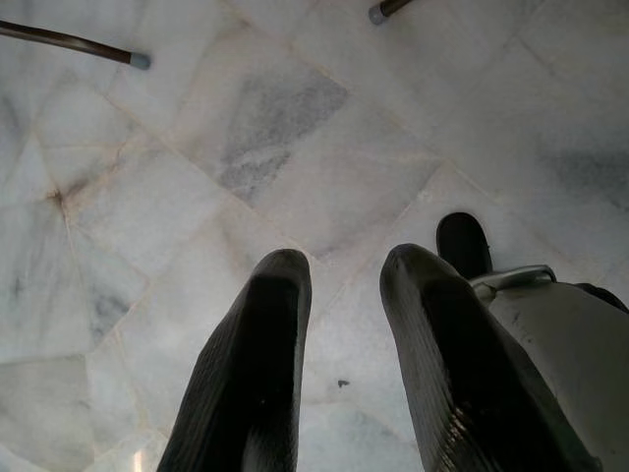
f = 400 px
How far away does the point at (192, 308) sit from the point where this was shot?
(1) 1202 millimeters
(2) 1946 millimeters
(3) 742 millimeters
3
If I'm looking through this camera, how far away is the point at (335, 69)?
(1) 655 millimeters
(2) 378 millimeters
1
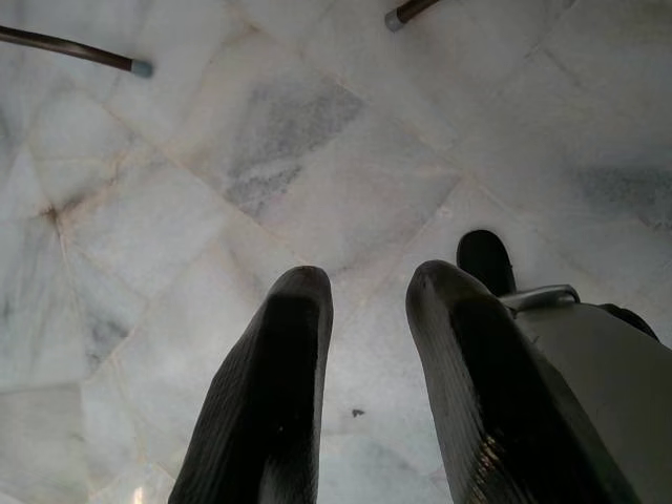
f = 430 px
How far away does the point at (421, 151) sit from the point where this was shot?
(1) 642 millimeters
(2) 411 millimeters
1
If I'm looking through this camera, how far away is the point at (319, 87)?
(1) 1580 millimeters
(2) 671 millimeters
(3) 437 millimeters
(4) 1030 millimeters
2
